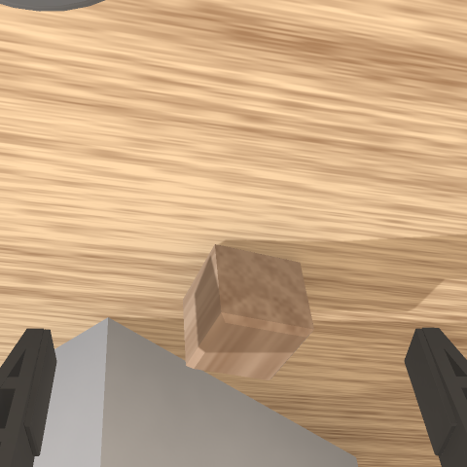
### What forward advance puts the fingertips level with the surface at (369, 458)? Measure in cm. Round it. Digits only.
4

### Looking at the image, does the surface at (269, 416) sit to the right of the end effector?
Yep

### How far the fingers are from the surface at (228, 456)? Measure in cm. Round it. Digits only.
6

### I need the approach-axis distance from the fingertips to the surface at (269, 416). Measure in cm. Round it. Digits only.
3

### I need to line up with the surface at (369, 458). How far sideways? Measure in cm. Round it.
right 6

